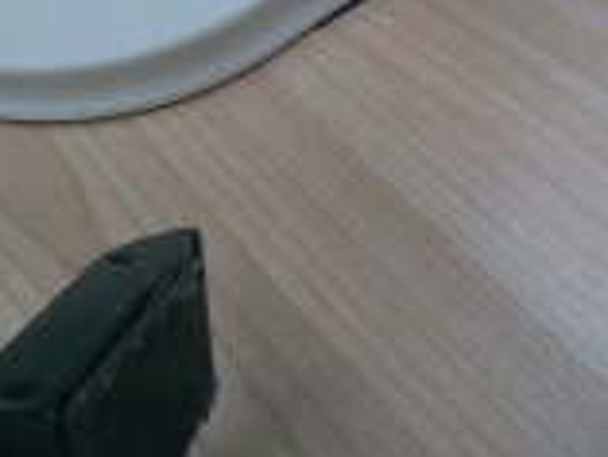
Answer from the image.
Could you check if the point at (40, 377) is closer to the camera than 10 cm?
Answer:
yes
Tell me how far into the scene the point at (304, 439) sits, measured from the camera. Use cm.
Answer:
10.9 cm from the camera.
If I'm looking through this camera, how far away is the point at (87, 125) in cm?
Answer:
13.9 cm.
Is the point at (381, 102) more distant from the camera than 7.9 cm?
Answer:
yes
